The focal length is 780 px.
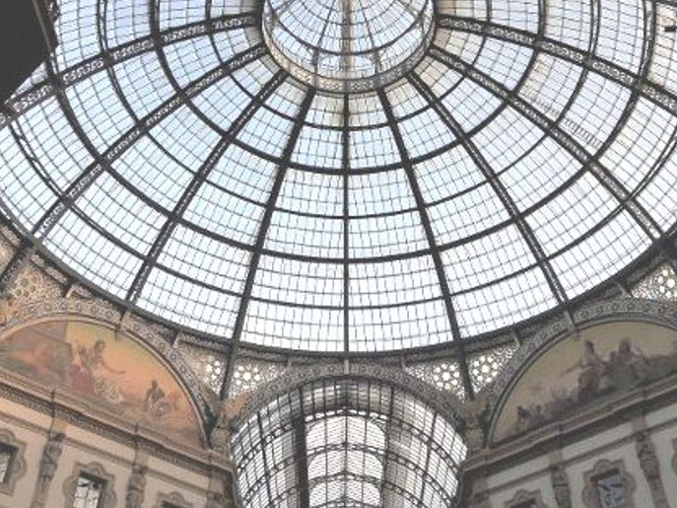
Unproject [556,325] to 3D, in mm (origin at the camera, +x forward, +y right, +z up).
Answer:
(34617, 9713, -3164)

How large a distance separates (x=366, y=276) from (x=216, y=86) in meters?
12.1

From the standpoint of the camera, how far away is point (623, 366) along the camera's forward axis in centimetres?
3123

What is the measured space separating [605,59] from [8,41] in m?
26.1

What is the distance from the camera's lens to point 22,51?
45.9ft

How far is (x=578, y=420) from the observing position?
101 feet

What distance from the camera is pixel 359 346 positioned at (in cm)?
3944

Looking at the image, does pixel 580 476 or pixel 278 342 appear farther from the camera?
pixel 278 342

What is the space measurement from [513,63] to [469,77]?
82.9 inches

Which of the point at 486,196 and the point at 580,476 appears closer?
the point at 580,476

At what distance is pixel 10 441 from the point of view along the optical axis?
92.4 feet

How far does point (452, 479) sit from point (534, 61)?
26.2m

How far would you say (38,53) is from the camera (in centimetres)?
1406

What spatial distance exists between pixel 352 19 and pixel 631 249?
16.8 meters

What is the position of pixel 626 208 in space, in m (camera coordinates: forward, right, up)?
(34.02, 12.63, 1.99)

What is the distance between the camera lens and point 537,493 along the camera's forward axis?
30.7 meters

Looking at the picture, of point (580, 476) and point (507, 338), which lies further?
point (507, 338)

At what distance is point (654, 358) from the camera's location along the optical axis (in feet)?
100

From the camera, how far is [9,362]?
2991 centimetres

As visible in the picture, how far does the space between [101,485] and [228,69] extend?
737 inches

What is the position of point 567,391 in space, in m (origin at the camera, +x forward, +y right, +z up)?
(32.37, 9.54, -5.71)
